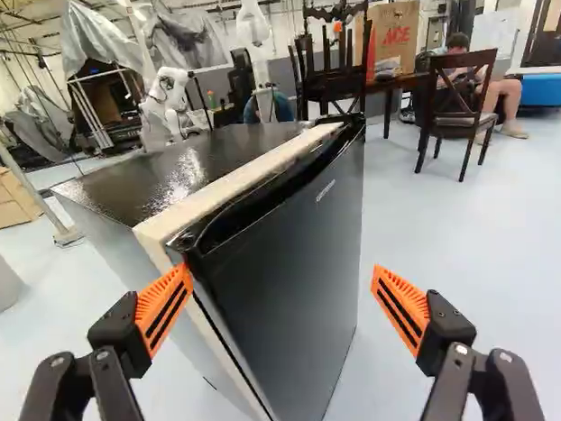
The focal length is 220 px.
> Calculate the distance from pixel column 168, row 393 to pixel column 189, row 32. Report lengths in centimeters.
427 cm
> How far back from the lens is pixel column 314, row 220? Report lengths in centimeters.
32 cm
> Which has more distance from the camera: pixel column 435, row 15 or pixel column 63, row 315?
pixel column 435, row 15
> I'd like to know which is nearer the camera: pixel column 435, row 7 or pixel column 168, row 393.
pixel column 168, row 393
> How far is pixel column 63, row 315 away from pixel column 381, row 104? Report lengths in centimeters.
446 cm
